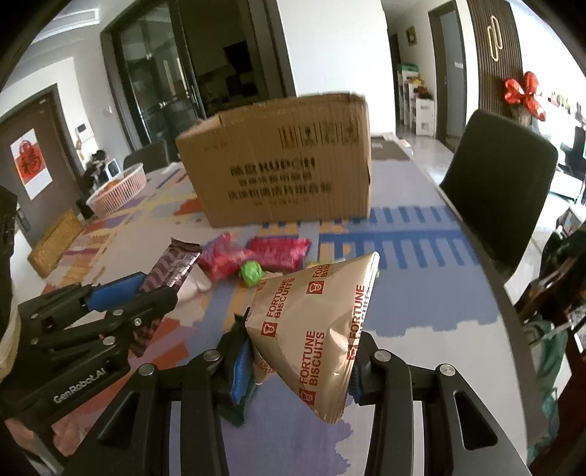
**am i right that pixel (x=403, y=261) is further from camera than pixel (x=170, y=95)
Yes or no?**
No.

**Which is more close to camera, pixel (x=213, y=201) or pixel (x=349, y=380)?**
Pixel (x=349, y=380).

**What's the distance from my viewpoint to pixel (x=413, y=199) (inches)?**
~11.9 in.

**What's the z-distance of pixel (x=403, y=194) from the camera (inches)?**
~12.4 in.

